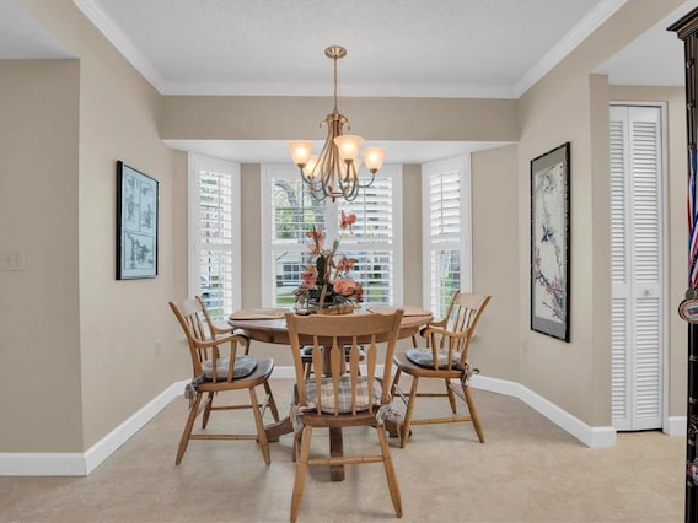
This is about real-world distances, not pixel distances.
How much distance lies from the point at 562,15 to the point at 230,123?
2522 millimetres

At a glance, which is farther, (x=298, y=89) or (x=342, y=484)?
(x=298, y=89)

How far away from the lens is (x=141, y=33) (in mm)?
2814

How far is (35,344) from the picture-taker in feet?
7.85

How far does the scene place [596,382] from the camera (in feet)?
9.15

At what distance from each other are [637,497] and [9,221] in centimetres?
360

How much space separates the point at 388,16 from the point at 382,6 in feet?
0.36

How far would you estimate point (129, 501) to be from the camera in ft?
6.99

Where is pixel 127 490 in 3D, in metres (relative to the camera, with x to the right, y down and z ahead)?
(-1.15, 1.19, 2.23)

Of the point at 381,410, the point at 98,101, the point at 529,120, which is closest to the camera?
the point at 381,410

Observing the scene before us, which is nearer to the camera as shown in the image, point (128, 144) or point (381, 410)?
point (381, 410)

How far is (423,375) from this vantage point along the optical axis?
2.74m

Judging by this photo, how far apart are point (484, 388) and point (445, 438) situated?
132 centimetres

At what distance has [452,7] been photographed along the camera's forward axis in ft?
8.45

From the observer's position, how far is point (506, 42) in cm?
300

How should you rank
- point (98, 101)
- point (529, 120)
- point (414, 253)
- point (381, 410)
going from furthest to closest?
point (414, 253) → point (529, 120) → point (98, 101) → point (381, 410)

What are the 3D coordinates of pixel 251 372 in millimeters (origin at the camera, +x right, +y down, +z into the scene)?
(-594, 674, 2621)

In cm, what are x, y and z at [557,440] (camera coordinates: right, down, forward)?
(137, 117, 287)

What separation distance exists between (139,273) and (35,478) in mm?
1364

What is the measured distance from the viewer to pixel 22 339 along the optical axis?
2388 millimetres

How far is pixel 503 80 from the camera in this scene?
11.9ft

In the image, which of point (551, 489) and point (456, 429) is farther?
point (456, 429)

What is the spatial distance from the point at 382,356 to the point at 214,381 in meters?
2.23
